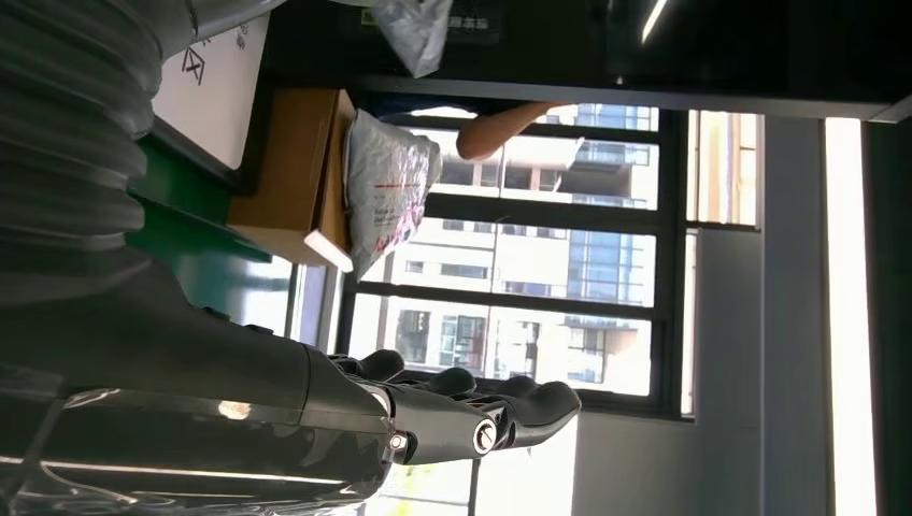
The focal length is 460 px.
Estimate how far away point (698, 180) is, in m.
3.164
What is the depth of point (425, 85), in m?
0.601
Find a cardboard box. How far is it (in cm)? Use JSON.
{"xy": [293, 219], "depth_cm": 59.9}
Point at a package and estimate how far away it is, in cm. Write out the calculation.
Location: (394, 163)
Edge pixels: (351, 256), (403, 131)
Span in pixels = sqrt((403 - 351)**2 + (256 - 131)**2) = 135 px
True span ~ 21.1 cm
Depth = focal length * true span / span in pixels = 460 * 21.1 / 135 = 71.9 cm
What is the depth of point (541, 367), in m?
3.294
